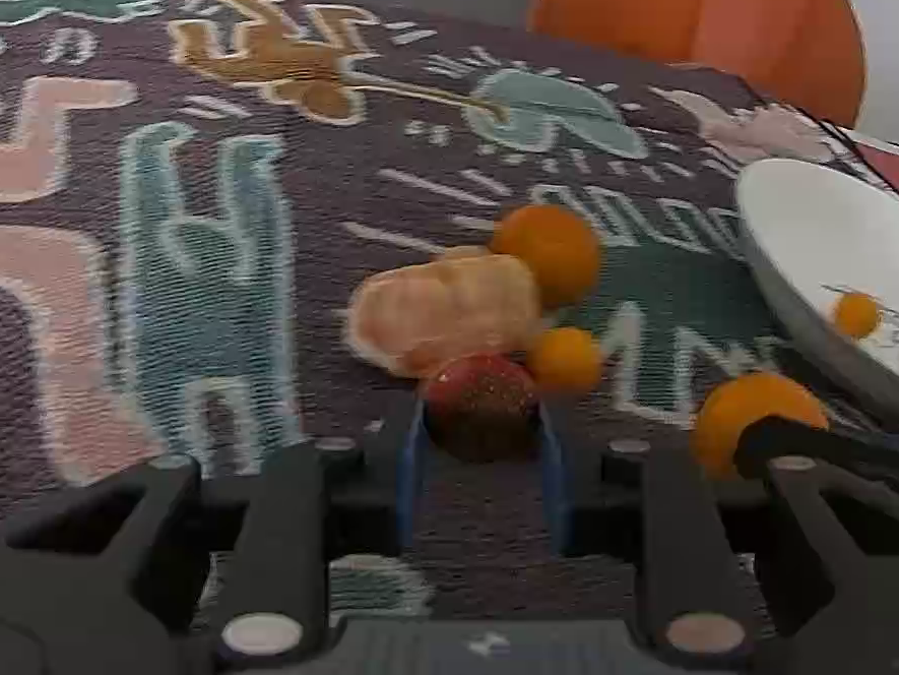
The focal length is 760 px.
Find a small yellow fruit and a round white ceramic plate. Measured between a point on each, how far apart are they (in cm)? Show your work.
Small yellow fruit: at (564, 359), depth ≈ 25.2 cm
Round white ceramic plate: at (824, 235), depth ≈ 40.1 cm
Difference across the image ≈ 17.1 cm
Depth difference = 40.1 - 25.2 = 14.9 cm
Straight-line distance = √(difference across the image² + depth difference²) = √(17.1² + 14.9²) = 22.7 cm
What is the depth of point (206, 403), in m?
0.21
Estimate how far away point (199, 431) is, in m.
0.20
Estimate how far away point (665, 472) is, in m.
0.10
